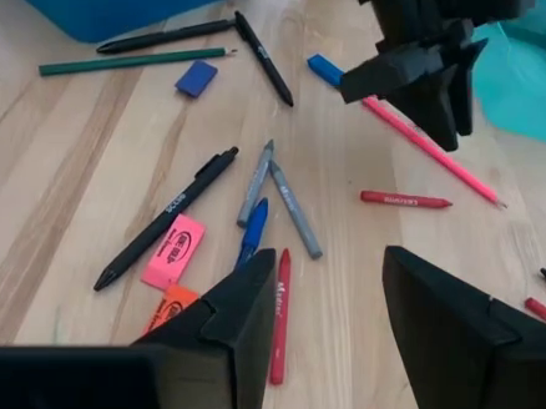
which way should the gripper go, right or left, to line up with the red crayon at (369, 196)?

right

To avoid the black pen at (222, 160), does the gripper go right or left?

right

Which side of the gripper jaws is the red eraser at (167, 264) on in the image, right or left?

left

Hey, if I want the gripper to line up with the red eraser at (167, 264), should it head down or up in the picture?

down

